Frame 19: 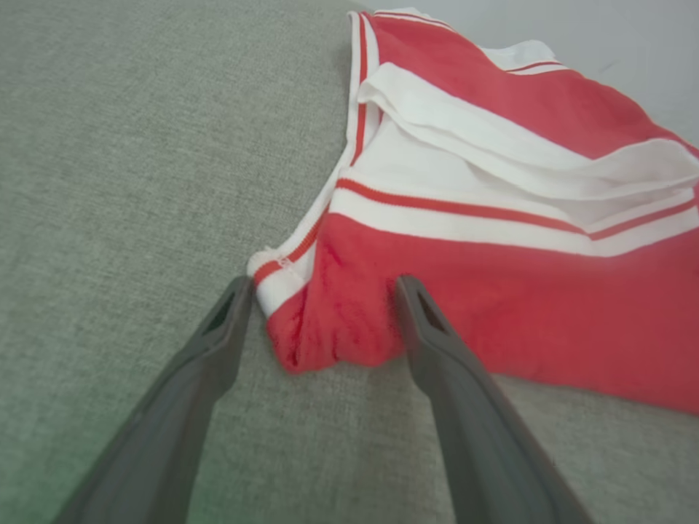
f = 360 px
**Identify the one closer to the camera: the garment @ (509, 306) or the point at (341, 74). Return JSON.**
{"value": "garment @ (509, 306)"}

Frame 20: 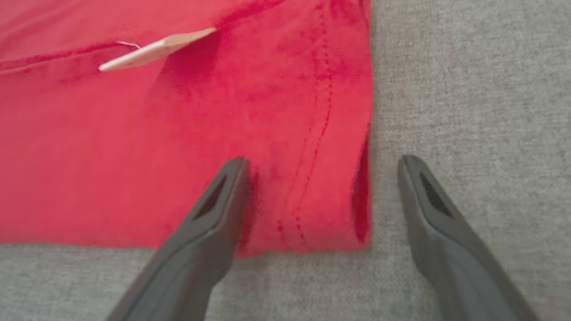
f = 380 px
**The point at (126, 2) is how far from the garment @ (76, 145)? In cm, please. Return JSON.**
{"value_cm": 10.4}

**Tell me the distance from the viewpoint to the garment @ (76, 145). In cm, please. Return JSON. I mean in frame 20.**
{"value_cm": 15.7}

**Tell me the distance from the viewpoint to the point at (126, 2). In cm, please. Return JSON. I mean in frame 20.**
{"value_cm": 22.0}

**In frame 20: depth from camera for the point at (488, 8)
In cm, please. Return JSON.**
{"value_cm": 12.0}

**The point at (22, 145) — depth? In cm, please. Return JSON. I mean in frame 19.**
{"value_cm": 10.4}

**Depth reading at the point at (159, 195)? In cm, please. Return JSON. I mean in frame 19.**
{"value_cm": 10.9}

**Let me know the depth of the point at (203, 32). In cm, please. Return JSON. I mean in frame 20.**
{"value_cm": 15.2}

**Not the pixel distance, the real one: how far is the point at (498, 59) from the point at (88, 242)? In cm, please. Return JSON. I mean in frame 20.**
{"value_cm": 14.4}

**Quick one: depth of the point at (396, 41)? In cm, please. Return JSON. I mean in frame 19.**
{"value_cm": 21.6}

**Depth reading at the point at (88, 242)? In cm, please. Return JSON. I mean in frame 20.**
{"value_cm": 13.2}

